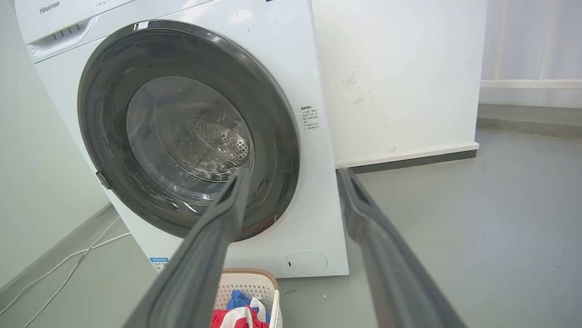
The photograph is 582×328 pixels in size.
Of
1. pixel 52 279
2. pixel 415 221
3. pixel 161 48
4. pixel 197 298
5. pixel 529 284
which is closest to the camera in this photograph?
pixel 197 298

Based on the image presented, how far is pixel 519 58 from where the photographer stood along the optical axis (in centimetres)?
115.8

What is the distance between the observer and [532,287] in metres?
0.514

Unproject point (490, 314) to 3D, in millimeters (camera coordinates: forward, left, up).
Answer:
(493, -470, -354)

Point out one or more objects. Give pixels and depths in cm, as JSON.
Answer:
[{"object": "white washing machine", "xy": [318, 191], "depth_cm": 51.6}]

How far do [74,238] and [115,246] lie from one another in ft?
0.906

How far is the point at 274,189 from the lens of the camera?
473 millimetres

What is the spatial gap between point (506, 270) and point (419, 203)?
337 mm

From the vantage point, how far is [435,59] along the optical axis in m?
0.890

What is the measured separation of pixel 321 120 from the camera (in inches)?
17.36

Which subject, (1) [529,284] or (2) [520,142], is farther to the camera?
(2) [520,142]

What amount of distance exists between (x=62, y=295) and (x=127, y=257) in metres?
0.253

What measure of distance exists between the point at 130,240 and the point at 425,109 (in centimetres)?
150.0

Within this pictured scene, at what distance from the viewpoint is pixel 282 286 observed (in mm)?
683

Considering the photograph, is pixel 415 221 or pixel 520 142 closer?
pixel 415 221

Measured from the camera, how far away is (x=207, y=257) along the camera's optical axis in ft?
0.231

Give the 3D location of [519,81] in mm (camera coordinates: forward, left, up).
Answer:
(1193, -1291, 448)

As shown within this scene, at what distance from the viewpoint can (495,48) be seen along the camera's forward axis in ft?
3.965
